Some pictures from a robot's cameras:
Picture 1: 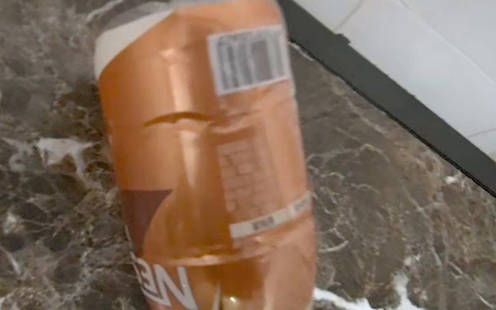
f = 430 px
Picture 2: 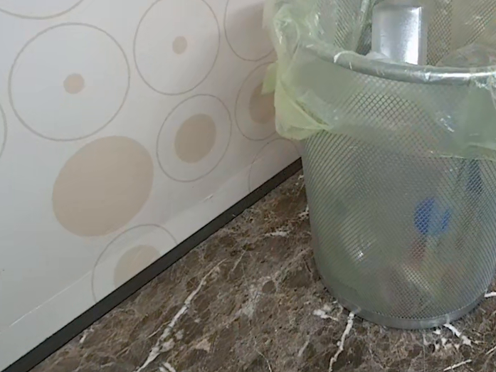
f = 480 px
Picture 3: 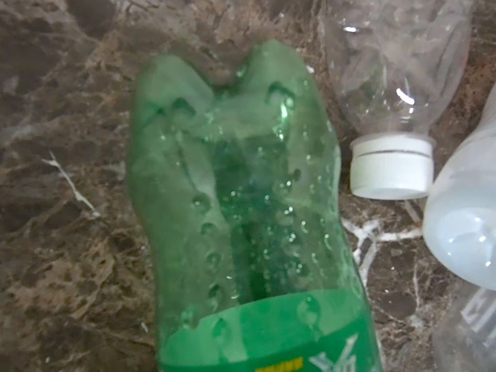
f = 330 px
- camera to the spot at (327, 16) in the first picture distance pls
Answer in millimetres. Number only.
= 258
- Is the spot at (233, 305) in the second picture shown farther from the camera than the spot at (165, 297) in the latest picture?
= yes
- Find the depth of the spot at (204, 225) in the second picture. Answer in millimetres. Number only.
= 657
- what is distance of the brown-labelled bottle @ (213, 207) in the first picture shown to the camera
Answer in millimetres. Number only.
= 112
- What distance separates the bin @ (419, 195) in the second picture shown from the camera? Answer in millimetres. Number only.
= 365
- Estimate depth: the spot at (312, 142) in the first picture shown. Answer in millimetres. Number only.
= 216
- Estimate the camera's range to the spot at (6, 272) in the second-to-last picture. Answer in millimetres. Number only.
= 523
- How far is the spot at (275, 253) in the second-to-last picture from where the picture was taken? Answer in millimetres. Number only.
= 578
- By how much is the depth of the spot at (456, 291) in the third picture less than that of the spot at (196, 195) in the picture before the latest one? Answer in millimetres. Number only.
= 499
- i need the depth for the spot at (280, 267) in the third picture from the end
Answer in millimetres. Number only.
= 121
